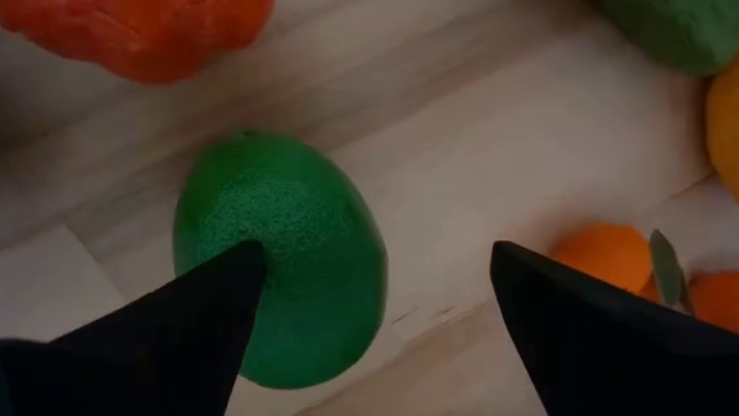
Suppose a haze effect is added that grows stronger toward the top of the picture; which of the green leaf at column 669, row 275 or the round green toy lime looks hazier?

The round green toy lime

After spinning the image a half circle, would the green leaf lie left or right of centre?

Left

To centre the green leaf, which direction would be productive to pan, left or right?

Right

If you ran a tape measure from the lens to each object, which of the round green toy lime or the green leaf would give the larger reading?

The green leaf

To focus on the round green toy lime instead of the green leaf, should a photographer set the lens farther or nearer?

Nearer

